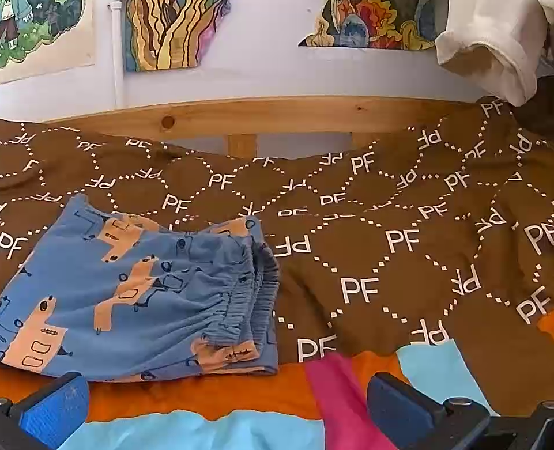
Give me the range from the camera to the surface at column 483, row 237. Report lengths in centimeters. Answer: The depth is 36.2 centimeters.
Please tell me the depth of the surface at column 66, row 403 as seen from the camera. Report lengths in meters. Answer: I'd estimate 0.102 meters.
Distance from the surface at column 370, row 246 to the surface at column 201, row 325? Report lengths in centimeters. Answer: roughly 17.8 centimeters
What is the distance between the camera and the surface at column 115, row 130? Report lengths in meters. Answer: It's 0.626 meters away.
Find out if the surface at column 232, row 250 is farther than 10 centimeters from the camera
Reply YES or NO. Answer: YES.
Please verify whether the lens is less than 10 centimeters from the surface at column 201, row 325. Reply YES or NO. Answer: NO.
